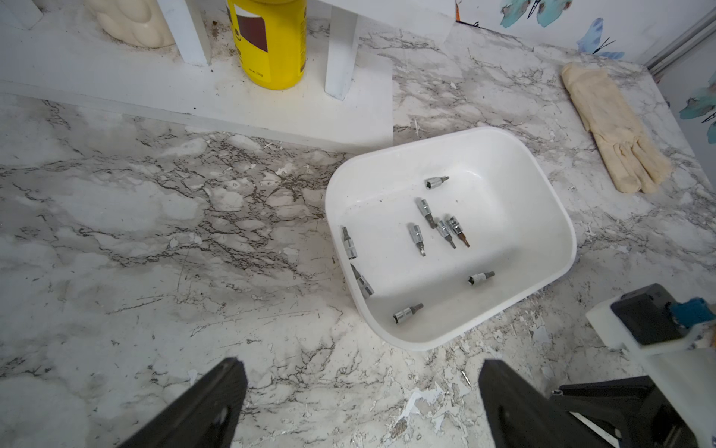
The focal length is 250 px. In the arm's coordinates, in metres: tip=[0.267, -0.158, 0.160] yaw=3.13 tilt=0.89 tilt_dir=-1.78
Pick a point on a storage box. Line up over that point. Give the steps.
Storage box: pixel (515, 201)
Spot straight below the gripper: (321, 353)
Offset right in the image ≈ 0.229 m
Offset up in the image ≈ 0.160 m
Image right, in the arm's axes = (cos(yaw), sin(yaw)) = (cos(3.13), sin(3.13)) = (-1.000, 0.012)
Image up, in the arm's axes = (-sin(yaw), cos(yaw)) = (-0.012, -1.000)
Move = offset right × image right + offset up × image up = 0.229 × (-1.000, 0.012) + 0.160 × (-0.012, -1.000) = (-0.231, -0.157) m
New position = tip + move = (0.267, -0.158) + (-0.231, -0.157) = (0.036, -0.315) m
Length of the move = √((-0.231)² + (-0.157)²) = 0.279 m
Lined up already (within 0.02 m)? 0.279 ≥ 0.02, so no
